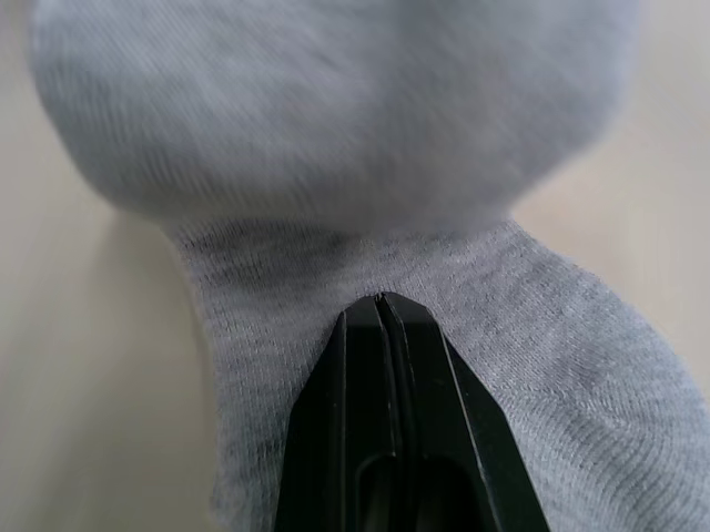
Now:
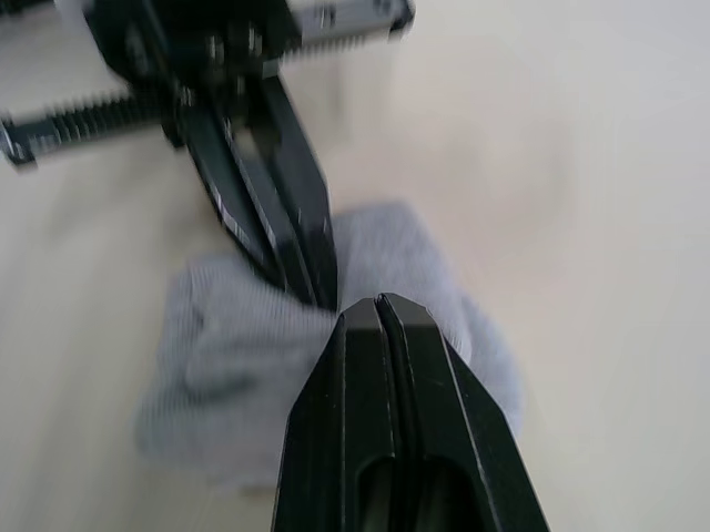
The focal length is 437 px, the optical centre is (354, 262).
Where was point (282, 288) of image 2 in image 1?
moved
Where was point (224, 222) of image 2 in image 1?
moved
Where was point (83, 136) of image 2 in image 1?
moved
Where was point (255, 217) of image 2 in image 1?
moved
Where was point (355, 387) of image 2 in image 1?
on the gripper
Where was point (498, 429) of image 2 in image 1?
on the gripper
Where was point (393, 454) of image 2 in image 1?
on the gripper
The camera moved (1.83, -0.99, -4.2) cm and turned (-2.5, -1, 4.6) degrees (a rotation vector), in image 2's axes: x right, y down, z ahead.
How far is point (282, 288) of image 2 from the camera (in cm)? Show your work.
Same point in image 1: it moved, so can't triangulate
Depth by eye: about 11.2 cm
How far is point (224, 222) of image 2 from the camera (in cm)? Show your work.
Same point in image 1: it moved, so can't triangulate
Depth by eye: about 11.1 cm
